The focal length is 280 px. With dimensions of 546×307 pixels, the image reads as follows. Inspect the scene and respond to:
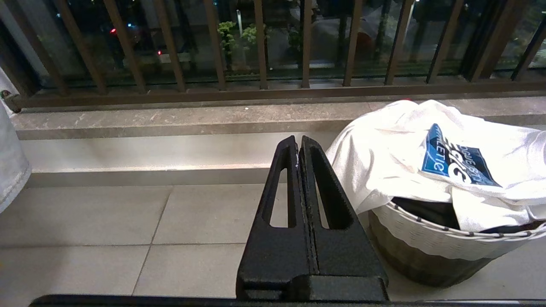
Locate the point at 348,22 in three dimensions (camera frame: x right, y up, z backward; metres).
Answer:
(0.212, 0.366, -0.764)

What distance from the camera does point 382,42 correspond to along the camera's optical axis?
81.0 centimetres

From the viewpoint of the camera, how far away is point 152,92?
0.891 metres

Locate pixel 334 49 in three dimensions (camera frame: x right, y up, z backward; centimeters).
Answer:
(18.4, 31.3, -81.8)

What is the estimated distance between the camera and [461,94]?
856mm

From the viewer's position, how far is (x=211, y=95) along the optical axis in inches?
34.56

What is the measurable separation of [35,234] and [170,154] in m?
0.497

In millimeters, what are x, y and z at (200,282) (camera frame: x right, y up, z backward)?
(-195, -351, -770)

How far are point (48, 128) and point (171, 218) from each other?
46.9cm

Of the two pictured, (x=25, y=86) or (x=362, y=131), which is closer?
(x=362, y=131)

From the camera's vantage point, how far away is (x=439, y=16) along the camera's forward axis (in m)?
0.759

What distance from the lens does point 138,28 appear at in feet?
2.566

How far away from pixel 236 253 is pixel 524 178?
70.1cm

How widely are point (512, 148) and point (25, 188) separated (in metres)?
1.518

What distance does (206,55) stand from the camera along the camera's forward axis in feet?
2.744

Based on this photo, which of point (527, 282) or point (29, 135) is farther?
point (29, 135)

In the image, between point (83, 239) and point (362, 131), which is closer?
point (362, 131)

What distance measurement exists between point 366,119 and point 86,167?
96.4 cm

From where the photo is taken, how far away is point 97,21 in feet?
2.553

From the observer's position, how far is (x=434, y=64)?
817 mm

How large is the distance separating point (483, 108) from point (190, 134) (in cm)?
88.7
